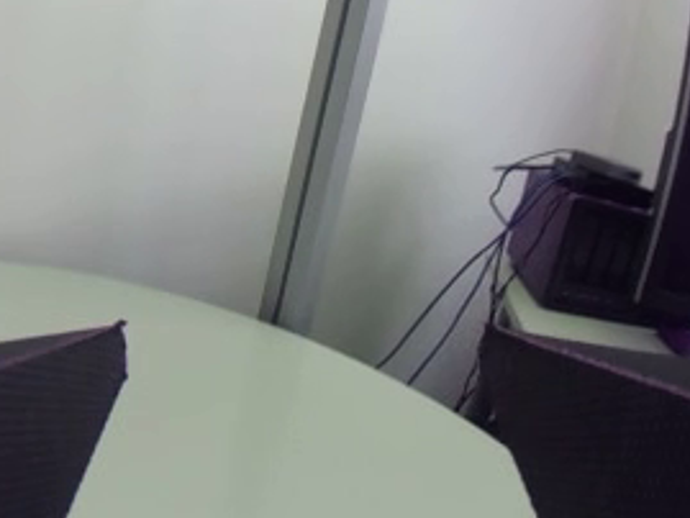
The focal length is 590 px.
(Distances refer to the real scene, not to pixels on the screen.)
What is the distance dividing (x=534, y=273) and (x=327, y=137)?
53.0 centimetres

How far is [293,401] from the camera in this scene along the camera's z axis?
54.7cm

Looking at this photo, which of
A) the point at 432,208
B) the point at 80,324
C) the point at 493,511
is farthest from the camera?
the point at 432,208

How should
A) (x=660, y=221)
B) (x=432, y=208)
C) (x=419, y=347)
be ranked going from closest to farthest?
(x=660, y=221) < (x=432, y=208) < (x=419, y=347)

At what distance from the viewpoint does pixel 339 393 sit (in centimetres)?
57.8

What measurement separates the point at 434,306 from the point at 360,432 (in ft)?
2.829

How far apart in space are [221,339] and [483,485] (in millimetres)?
315

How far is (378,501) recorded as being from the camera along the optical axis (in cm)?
43.8

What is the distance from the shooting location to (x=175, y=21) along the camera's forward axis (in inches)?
27.67

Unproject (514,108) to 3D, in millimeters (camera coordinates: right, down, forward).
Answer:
(394, -338, 1274)

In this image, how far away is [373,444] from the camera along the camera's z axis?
511mm

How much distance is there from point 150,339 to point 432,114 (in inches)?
28.97

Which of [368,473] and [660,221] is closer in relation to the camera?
[368,473]

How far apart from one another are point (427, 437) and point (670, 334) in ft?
2.096

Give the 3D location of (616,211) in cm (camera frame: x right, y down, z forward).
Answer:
(45.2, -6.9, 89.4)

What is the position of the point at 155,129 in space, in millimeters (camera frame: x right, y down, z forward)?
(-257, -173, 749)

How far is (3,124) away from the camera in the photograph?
61.1cm

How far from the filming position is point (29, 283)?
612 millimetres

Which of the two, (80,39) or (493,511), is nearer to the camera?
(493,511)

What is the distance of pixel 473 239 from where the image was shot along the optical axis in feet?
4.456

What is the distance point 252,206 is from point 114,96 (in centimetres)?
29.3

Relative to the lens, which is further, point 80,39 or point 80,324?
point 80,39

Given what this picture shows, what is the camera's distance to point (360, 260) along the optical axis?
1134 millimetres
